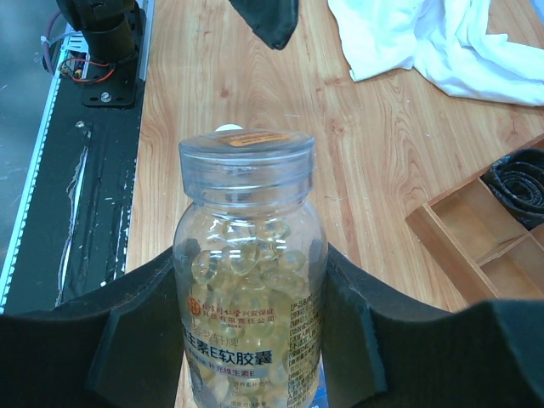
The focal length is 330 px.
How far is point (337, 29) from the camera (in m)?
0.561
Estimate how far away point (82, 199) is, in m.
0.397
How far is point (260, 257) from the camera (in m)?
0.087
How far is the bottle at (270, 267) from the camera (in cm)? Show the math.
True size ≈ 4.6 cm
Endpoints: (174, 267), (325, 267)
Size in the image = 325 - 174 = 151 px
Depth = focal length · true size / size in the image = 330 · 4.6 / 151 = 10.1 cm
